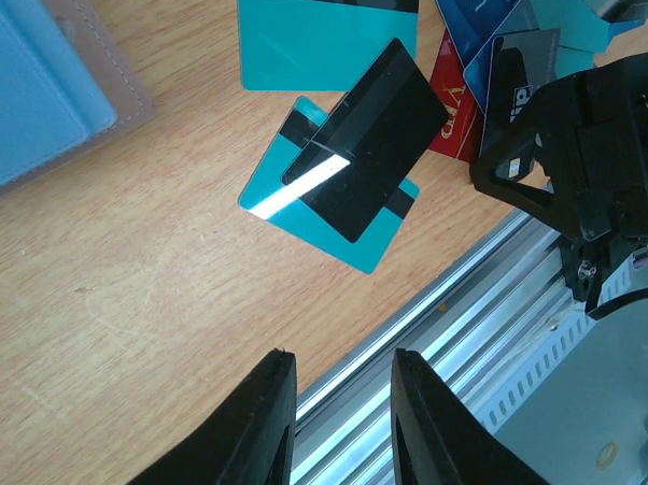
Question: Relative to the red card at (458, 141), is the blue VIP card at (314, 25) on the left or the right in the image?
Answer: Left

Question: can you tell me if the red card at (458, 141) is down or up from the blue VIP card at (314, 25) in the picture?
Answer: Down

